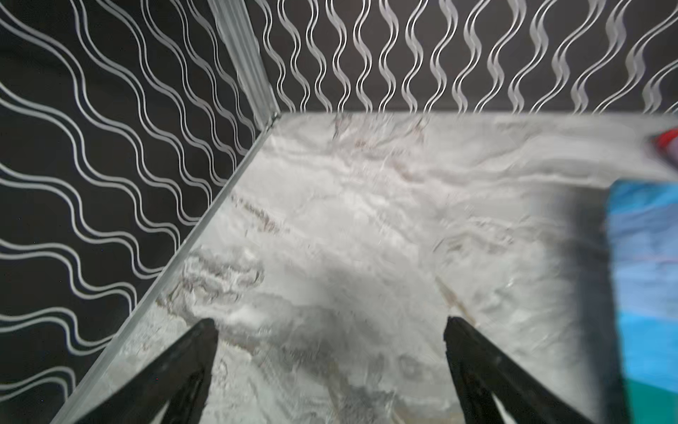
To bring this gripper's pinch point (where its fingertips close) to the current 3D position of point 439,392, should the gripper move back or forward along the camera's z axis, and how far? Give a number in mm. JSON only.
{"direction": "forward", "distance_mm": 74}

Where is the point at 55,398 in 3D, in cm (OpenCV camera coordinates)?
(-26.7, 17.9, 22.6)

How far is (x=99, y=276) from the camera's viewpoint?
255mm

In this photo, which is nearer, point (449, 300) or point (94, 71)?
point (449, 300)

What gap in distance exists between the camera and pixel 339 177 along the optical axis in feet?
1.073

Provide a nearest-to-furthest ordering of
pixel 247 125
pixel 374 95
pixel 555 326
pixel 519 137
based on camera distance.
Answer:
pixel 555 326, pixel 519 137, pixel 374 95, pixel 247 125

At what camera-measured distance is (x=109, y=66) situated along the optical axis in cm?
25.2

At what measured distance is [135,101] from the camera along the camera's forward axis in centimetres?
27.8

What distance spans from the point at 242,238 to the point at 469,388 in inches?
10.15

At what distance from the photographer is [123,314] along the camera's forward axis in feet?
0.907

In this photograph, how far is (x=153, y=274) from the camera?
1.013ft

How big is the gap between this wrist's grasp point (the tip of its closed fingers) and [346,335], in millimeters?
122

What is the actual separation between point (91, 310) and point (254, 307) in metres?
0.180

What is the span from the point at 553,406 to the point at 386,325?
0.150 meters

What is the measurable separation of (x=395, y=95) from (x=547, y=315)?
0.364 m

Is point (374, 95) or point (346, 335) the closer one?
point (346, 335)

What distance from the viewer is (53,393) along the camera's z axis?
22.4cm

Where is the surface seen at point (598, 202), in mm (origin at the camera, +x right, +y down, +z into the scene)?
(271, 3, 241)

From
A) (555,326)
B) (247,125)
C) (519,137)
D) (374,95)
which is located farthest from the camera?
(247,125)

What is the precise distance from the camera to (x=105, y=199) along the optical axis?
0.255m

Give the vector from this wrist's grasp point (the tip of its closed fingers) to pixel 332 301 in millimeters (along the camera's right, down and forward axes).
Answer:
(-1, 38, 127)

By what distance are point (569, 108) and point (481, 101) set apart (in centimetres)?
12.8

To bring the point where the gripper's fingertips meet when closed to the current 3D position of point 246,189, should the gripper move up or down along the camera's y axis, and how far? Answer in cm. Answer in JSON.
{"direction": "up", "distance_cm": 6.4}

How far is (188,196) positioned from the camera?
1.165 ft

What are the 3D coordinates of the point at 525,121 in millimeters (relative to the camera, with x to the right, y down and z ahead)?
(275, -105, 339)

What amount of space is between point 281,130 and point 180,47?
17.6 cm
